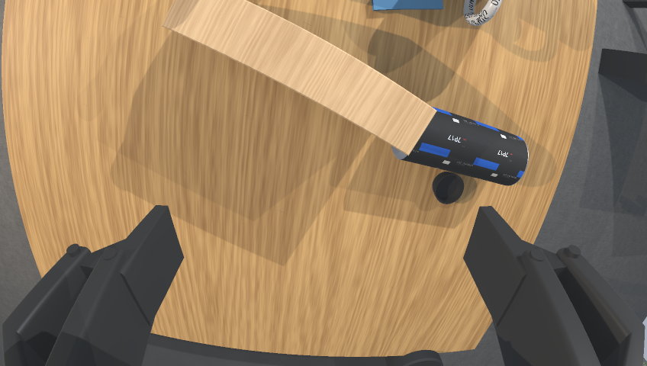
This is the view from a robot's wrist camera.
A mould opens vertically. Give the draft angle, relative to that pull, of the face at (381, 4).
89 deg

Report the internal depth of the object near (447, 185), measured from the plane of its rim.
1.1 centimeters

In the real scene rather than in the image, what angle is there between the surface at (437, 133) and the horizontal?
18 deg

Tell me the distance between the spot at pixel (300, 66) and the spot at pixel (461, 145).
15.4 centimeters

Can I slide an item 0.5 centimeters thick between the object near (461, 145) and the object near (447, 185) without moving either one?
yes

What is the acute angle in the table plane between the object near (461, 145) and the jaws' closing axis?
13 deg

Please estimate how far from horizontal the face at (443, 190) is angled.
0 deg

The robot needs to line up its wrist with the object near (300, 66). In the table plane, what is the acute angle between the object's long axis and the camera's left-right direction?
30 deg

